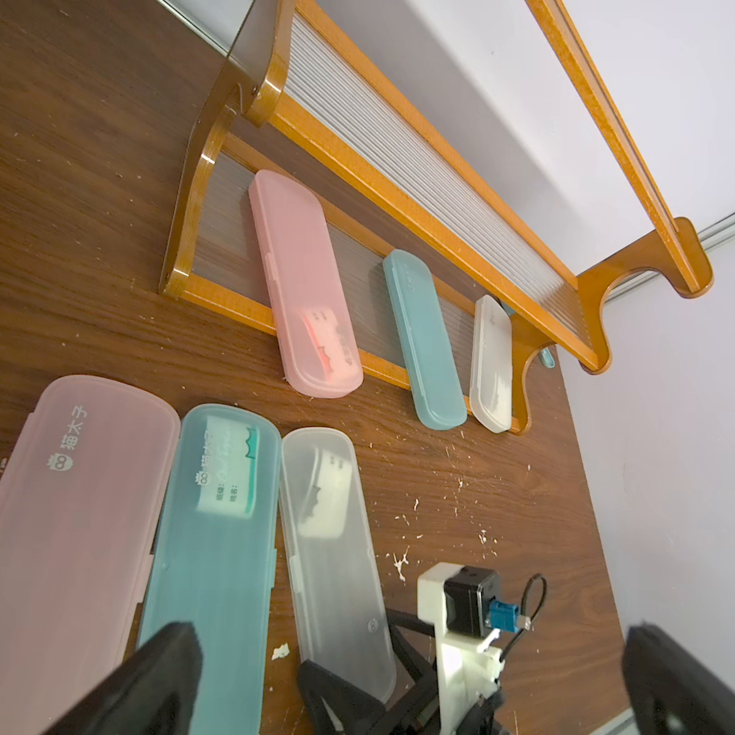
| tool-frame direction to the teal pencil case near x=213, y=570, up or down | Down. |
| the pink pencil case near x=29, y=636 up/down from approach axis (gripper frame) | Down 101 mm. |
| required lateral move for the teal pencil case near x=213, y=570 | Left. |
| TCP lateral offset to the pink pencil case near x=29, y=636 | Left 196 mm. |
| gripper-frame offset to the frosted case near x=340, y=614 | Left 66 mm, then down 200 mm, then forward 157 mm. |
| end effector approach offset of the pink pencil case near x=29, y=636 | 70 mm. |
